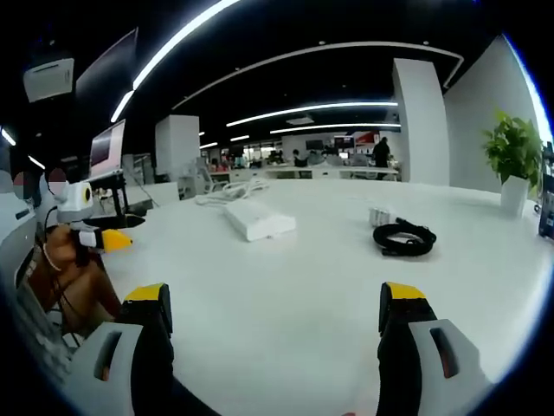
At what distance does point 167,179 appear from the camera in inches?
163.66

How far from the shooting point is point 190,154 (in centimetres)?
448.5

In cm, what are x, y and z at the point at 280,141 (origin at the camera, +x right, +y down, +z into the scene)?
(15.5, -202.5, 529.6)

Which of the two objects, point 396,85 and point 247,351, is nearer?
point 247,351

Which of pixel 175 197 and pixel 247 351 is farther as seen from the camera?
pixel 175 197

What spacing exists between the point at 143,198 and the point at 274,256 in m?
2.181

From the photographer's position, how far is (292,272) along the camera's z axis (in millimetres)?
209

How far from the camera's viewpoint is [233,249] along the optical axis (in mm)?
281

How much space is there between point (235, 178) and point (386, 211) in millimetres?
3251

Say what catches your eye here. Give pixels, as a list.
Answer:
- coiled black cable (403,238)
- potted plant (514,156)

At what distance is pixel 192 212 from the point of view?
53.2cm

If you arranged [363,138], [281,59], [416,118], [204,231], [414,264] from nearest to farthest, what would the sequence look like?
[414,264]
[204,231]
[416,118]
[281,59]
[363,138]

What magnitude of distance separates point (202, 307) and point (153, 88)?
14.692 feet

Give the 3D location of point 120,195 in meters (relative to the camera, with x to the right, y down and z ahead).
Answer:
(-1.610, -0.138, 1.397)

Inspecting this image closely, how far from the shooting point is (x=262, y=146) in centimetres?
532.9

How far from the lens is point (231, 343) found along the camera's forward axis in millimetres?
107

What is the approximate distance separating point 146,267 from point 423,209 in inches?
24.33

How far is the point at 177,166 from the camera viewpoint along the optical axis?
13.763 ft
